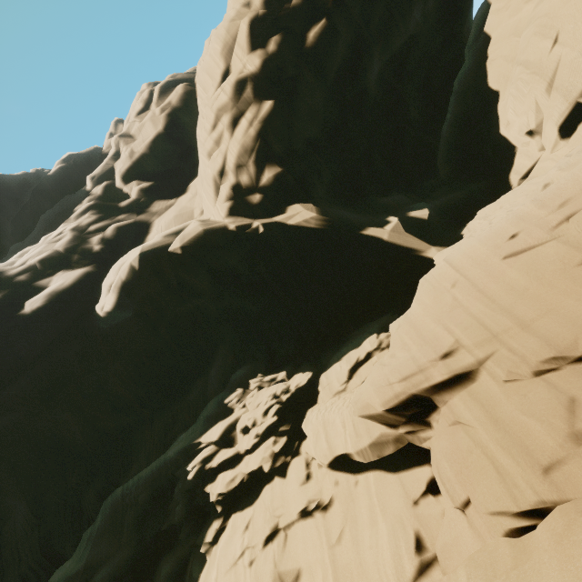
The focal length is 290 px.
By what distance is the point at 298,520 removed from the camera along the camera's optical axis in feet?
34.7

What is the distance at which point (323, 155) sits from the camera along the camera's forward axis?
22375mm

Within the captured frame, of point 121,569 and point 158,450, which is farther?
point 158,450

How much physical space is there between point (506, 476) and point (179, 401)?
19.7 meters

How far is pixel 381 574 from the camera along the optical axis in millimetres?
7895

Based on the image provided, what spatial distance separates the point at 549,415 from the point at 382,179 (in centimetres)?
1913

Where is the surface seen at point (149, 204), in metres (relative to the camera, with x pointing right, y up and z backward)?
(-17.37, 10.67, -35.75)

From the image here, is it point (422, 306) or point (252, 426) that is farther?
point (252, 426)

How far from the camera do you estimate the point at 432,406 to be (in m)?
8.80

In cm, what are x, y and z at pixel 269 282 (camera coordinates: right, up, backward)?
(-151, 61, -2052)

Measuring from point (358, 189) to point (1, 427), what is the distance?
1284 inches

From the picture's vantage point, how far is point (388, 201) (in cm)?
1941

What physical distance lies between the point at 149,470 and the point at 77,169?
5631 cm

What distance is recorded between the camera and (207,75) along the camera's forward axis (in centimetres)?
2792

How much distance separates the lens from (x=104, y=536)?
1708cm

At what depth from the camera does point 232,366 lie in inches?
782

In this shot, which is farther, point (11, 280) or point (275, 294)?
point (11, 280)

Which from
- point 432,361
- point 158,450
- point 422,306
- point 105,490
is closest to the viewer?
point 432,361

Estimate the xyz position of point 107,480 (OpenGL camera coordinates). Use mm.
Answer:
(-12948, -13398, -20562)

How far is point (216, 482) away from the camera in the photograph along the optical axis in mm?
13211

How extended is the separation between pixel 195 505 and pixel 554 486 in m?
13.9

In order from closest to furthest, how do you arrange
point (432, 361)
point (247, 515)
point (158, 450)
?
1. point (432, 361)
2. point (247, 515)
3. point (158, 450)

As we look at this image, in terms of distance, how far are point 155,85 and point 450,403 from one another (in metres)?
52.3
